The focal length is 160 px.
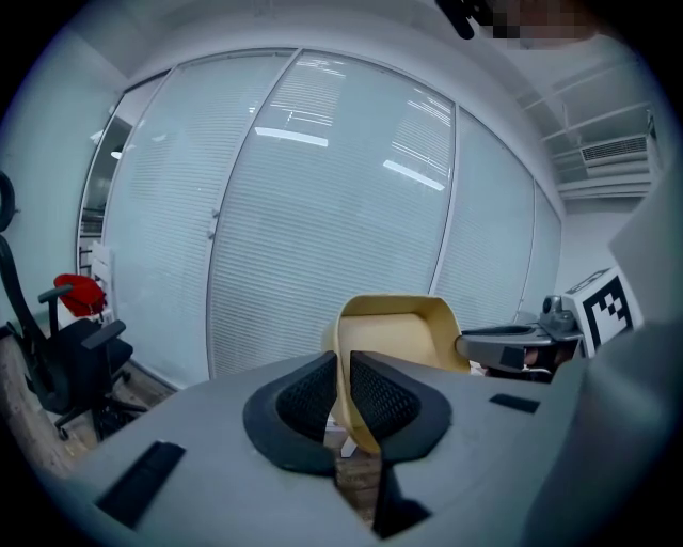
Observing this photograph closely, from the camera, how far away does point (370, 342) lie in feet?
0.476

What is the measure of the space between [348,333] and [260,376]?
88mm

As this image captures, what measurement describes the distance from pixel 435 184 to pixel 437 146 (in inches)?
9.36

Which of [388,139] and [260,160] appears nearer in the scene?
[260,160]

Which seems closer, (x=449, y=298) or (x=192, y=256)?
(x=192, y=256)

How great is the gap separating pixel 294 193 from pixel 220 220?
0.346 metres

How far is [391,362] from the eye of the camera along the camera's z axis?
8.5 cm

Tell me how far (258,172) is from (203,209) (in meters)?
0.304

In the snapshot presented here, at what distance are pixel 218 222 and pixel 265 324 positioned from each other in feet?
1.656

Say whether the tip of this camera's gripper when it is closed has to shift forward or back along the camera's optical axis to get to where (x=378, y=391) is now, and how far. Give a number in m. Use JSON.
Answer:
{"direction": "back", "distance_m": 0.036}

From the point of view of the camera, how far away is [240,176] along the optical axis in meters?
0.572

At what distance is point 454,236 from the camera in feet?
2.494

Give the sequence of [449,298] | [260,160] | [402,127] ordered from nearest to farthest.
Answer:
[260,160] < [402,127] < [449,298]

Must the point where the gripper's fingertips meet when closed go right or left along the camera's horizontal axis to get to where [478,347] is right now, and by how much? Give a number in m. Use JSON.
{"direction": "right", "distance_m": 0.133}

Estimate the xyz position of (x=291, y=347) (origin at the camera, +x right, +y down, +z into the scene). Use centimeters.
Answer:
(-24.5, 36.9, 72.7)

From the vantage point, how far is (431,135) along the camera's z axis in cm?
65.6

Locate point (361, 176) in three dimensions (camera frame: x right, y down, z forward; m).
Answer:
(0.086, -0.426, 0.649)

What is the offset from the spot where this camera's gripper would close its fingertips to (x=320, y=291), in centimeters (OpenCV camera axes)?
(-10.1, 2.8, 59.1)

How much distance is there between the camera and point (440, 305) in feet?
0.550

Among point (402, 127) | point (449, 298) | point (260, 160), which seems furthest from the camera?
point (449, 298)

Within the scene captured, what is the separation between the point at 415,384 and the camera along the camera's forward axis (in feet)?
0.211

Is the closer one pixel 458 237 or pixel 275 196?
pixel 275 196

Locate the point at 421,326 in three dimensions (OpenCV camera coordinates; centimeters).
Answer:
(9.4, 6.4, 17.5)

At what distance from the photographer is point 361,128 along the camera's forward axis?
61.0cm

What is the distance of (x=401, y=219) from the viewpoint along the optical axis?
70.3 cm

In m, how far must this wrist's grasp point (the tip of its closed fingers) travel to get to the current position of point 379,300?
0.057

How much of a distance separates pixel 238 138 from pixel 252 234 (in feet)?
1.566
